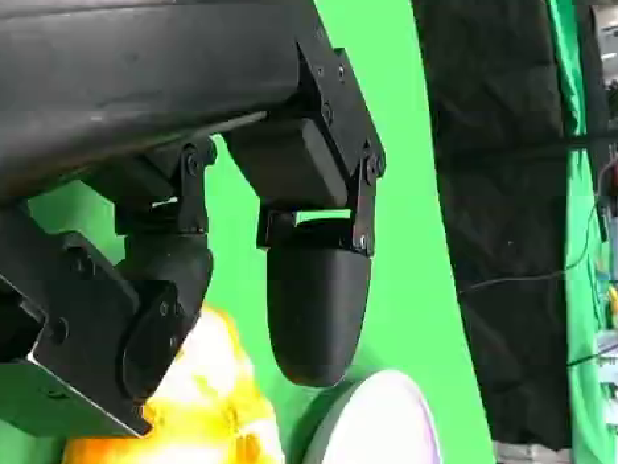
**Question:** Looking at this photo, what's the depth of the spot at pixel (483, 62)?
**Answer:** Approximately 87cm.

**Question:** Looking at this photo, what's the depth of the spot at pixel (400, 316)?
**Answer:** Approximately 42cm.

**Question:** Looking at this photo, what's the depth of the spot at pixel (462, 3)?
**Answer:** Approximately 86cm.

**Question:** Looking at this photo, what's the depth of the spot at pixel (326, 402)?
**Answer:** Approximately 31cm.

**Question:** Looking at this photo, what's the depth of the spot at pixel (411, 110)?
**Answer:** Approximately 51cm.

